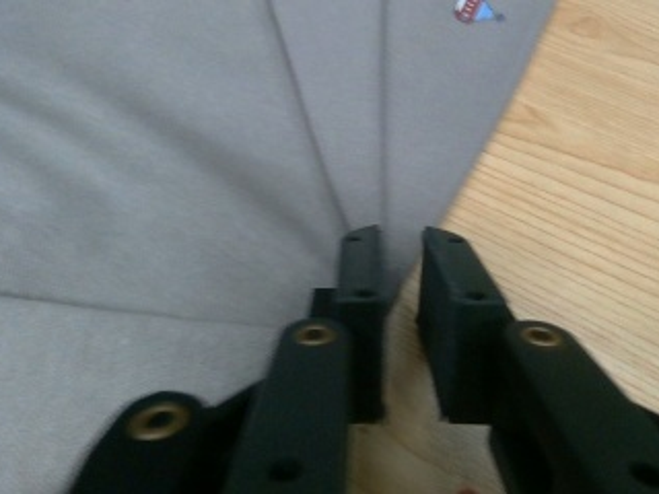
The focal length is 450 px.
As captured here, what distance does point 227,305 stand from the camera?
0.095 metres

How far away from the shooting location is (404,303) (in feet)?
0.318

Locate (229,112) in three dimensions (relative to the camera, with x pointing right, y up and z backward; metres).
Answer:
(-0.028, 0.038, -0.128)

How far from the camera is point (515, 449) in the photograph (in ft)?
0.219

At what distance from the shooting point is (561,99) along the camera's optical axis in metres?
0.151

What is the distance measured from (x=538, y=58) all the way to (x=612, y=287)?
0.299 ft

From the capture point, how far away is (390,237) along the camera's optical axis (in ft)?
0.346

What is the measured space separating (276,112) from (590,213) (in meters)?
0.097

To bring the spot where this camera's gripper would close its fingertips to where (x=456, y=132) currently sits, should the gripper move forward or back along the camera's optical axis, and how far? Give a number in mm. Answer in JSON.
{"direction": "forward", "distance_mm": 30}

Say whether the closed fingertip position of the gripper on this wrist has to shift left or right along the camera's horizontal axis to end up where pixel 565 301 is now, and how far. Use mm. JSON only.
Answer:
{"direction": "right", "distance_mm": 47}

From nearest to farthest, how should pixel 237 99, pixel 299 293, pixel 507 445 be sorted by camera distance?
pixel 507 445
pixel 299 293
pixel 237 99

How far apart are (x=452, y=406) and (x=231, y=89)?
10.7 cm

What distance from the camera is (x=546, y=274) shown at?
11.9 centimetres

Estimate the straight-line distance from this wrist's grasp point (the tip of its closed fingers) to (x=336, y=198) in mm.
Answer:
23

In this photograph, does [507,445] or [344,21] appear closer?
[507,445]

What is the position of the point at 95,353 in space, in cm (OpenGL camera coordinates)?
(-4.5, -2.1, -8.9)

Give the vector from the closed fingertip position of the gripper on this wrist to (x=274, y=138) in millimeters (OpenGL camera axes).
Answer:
(-30, 36, -11)

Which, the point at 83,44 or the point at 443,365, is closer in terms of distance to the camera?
the point at 443,365

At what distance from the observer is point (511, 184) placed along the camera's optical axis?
0.133m

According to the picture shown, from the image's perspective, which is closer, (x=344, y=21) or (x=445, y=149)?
(x=445, y=149)

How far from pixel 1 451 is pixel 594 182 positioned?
15.9 centimetres

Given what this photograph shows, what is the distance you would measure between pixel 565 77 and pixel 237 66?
0.115 meters

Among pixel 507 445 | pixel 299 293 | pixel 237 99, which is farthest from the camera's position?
pixel 237 99

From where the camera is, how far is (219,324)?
9.3cm

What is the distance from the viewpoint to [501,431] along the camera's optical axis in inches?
2.82

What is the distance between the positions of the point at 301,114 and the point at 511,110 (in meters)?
0.072

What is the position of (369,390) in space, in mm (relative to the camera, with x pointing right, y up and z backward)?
(7, -24, -76)
